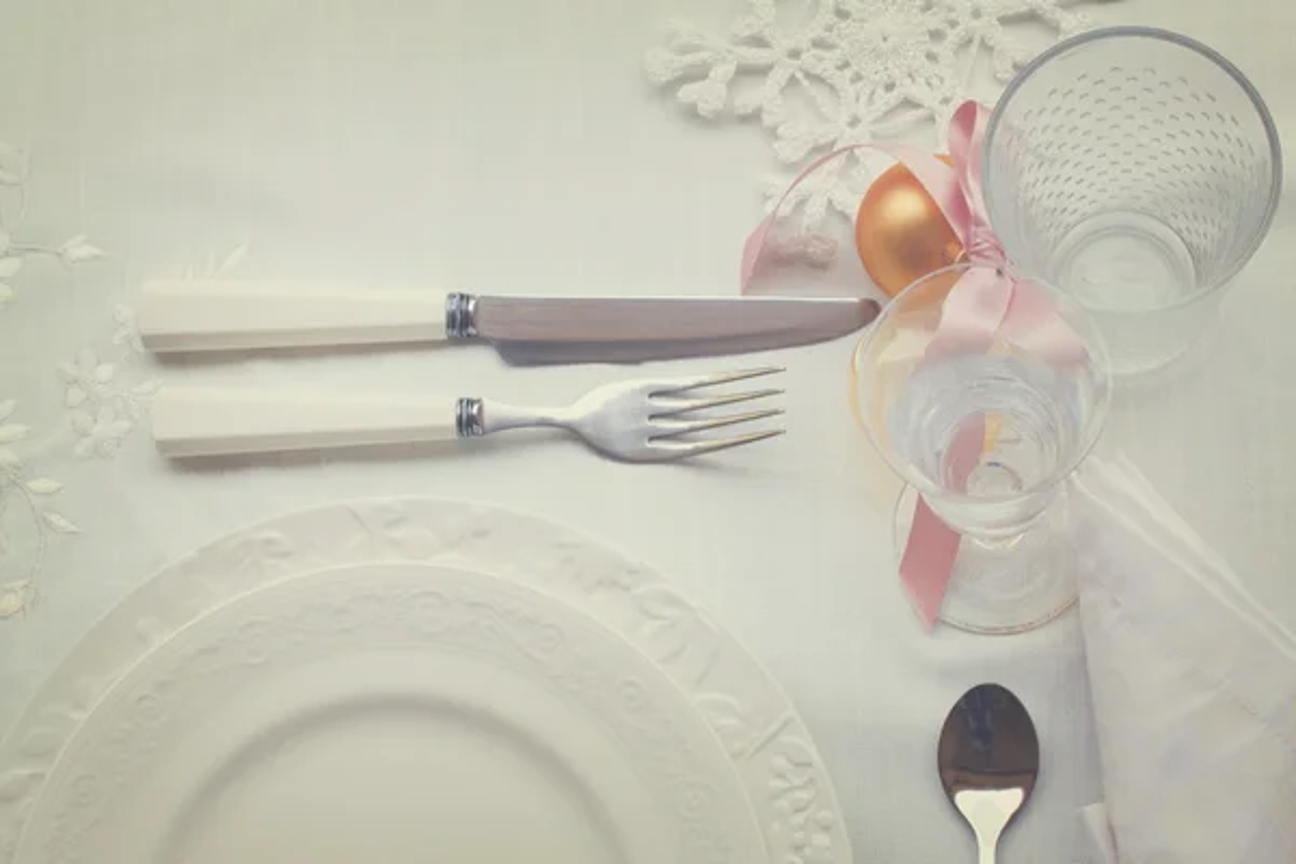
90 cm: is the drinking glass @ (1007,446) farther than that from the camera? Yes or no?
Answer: No
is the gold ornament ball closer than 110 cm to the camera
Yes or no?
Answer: Yes
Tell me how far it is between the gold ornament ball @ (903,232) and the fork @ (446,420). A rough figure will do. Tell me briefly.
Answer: 15 cm
